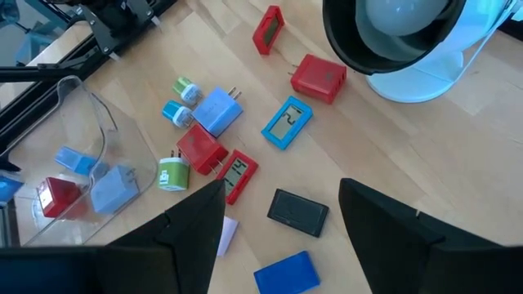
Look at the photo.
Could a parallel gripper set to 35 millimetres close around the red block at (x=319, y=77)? Nope.
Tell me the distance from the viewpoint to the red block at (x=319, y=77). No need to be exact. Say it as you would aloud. Three hundred twenty-nine millimetres.
